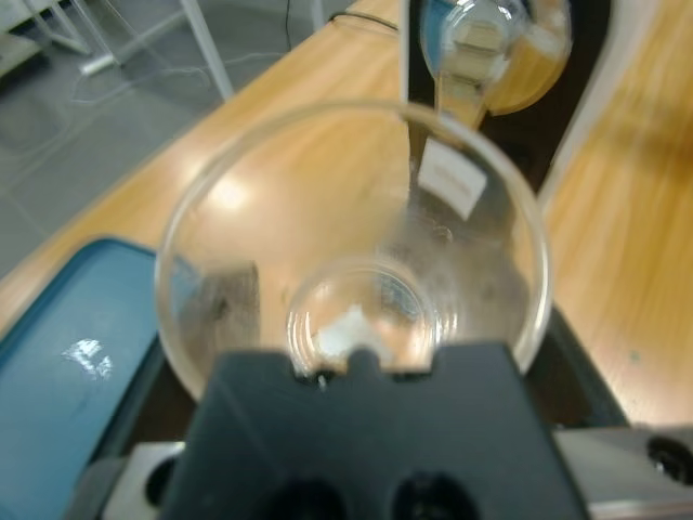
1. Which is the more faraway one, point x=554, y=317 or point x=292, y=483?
Point x=554, y=317
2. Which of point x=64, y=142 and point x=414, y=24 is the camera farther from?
Point x=64, y=142
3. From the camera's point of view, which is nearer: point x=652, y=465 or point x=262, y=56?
Point x=652, y=465
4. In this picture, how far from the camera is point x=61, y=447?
0.235 m
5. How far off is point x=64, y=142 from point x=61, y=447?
2.113 m
